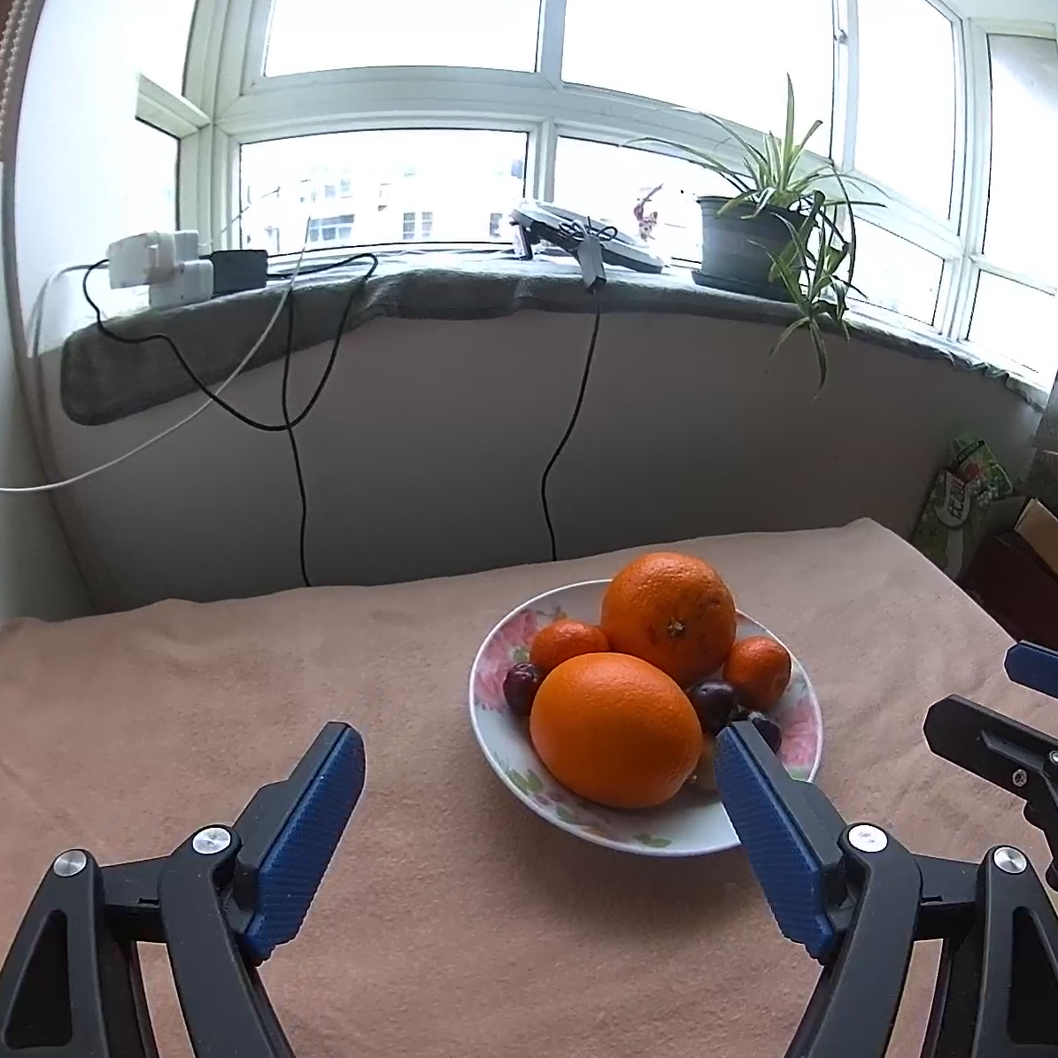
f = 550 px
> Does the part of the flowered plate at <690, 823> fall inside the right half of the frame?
yes
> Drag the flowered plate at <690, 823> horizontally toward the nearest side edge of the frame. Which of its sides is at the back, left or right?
left
